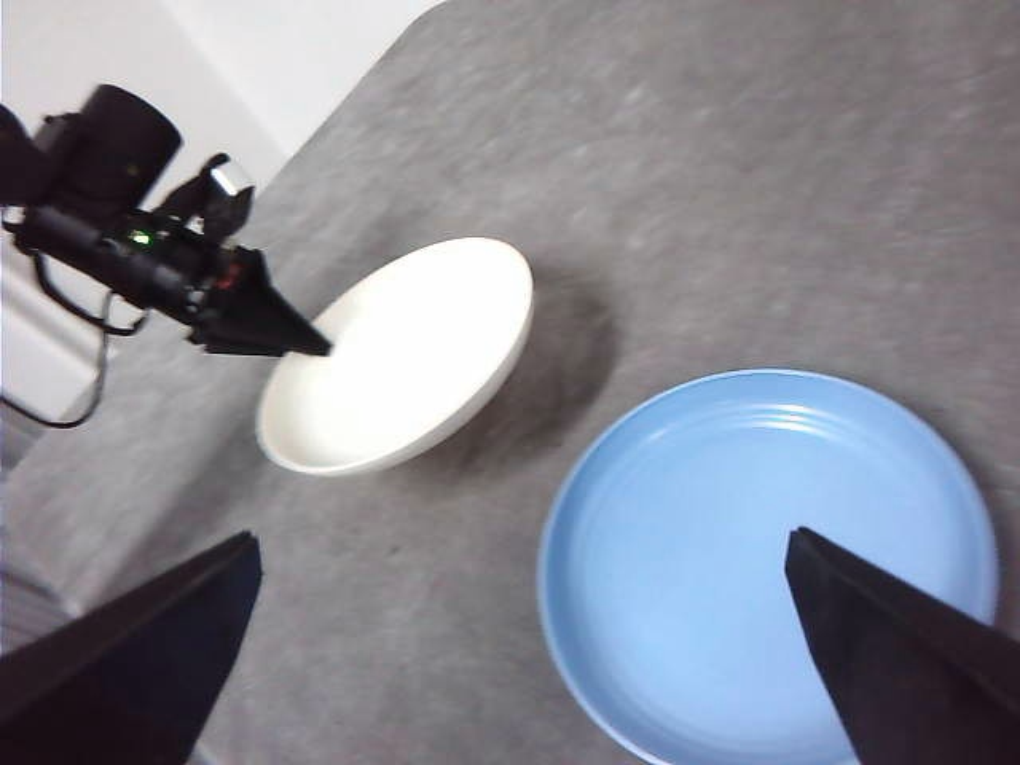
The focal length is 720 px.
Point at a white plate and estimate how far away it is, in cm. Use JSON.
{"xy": [426, 335], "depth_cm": 50.3}
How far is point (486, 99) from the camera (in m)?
0.726
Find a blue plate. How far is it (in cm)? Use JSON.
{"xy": [671, 625], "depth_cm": 34.2}
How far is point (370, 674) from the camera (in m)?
0.403
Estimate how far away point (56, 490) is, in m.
0.653
